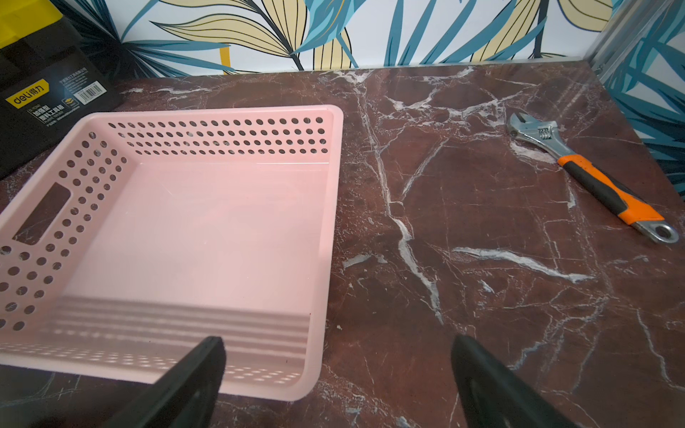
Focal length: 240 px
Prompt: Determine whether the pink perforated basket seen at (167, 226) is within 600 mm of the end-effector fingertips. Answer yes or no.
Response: Yes.

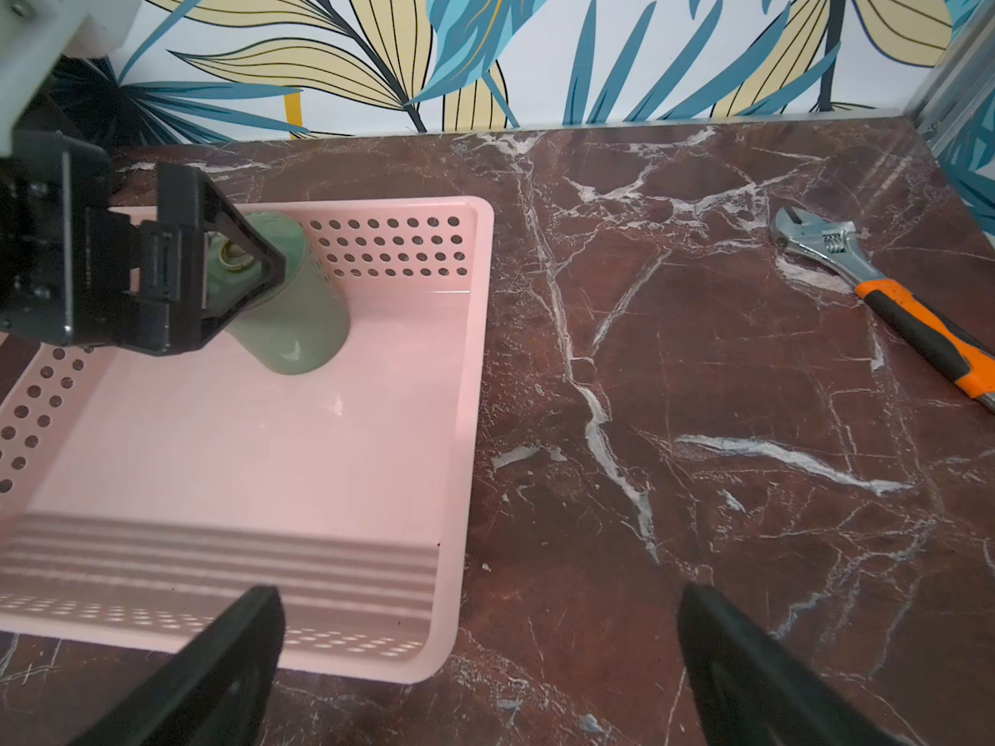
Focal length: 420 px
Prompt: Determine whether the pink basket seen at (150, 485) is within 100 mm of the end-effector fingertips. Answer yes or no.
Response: No.

